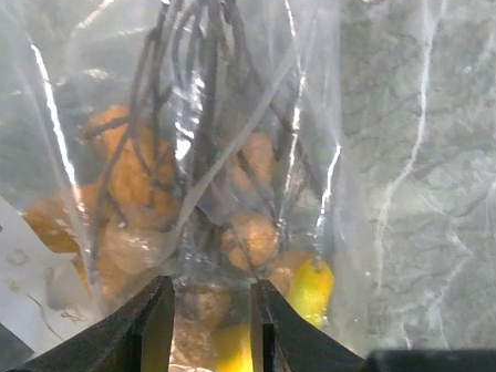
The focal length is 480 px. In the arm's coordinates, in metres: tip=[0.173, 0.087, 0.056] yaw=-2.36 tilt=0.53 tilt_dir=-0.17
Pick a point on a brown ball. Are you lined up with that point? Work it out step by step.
Brown ball: pixel (250, 236)
Going straight down, the gripper lands at: (235, 256)
Error right in the image ≈ 0.004 m
Error up in the image ≈ 0.006 m
Image right, in the arm's axes = (cos(yaw), sin(yaw)) = (cos(-2.36), sin(-2.36)) = (-0.710, -0.704)
Image up, in the arm's axes = (-sin(yaw), cos(yaw)) = (0.704, -0.710)
Move = error right × image right + error up × image up = 0.004 × (-0.710, -0.704) + 0.006 × (0.704, -0.710) = (0.001, -0.007) m
Goal = tip + move = (0.173, 0.087) + (0.001, -0.007) = (0.174, 0.080) m
Distance to move = √(0.001² + (-0.007)²) = 0.007 m
Lined up (within 0.02 m)? 0.007 < 0.02, so yes
